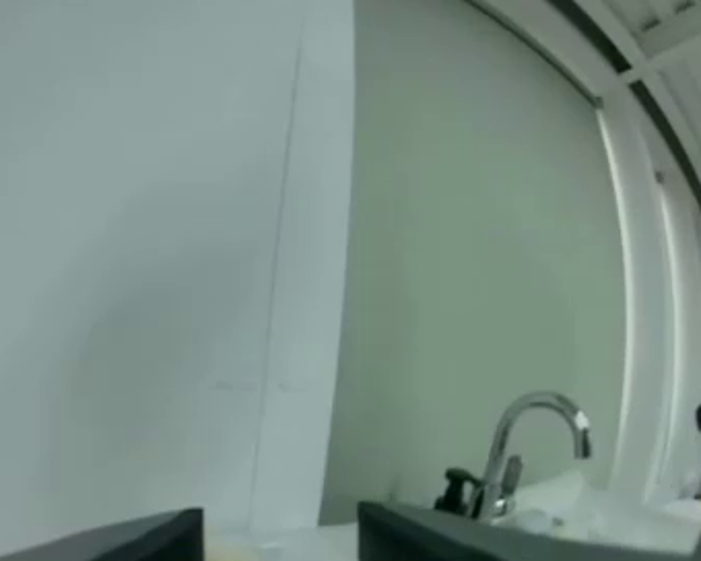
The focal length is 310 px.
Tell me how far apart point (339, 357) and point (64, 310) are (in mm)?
433

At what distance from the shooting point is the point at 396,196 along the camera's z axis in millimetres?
676

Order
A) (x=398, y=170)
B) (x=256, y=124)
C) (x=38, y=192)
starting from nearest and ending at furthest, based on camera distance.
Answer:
(x=38, y=192) < (x=256, y=124) < (x=398, y=170)

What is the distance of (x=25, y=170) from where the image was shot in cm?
29.7

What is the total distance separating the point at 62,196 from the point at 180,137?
18.9cm

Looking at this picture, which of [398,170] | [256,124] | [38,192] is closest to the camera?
[38,192]

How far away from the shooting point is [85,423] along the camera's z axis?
27.5 cm

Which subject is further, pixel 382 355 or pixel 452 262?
pixel 452 262

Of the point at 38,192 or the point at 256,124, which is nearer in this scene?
the point at 38,192

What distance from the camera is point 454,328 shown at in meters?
0.689

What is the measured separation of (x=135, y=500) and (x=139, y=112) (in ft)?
1.885

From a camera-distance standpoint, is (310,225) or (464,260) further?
(464,260)

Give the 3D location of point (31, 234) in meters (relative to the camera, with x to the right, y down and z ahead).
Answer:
(-0.411, -0.092, 0.288)

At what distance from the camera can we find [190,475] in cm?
32.9

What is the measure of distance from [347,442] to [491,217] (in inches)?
25.78

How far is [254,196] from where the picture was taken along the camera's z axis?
0.444 meters

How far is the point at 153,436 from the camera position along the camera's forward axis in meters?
0.316

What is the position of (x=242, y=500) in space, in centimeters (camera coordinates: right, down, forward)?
(-14.6, 31.8, 35.8)

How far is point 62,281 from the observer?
0.298 metres

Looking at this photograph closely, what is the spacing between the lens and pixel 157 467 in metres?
0.309

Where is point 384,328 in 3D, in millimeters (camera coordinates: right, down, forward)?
(66, 89, 596)

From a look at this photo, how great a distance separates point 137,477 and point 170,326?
0.219 meters

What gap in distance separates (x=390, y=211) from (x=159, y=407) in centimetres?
55.3
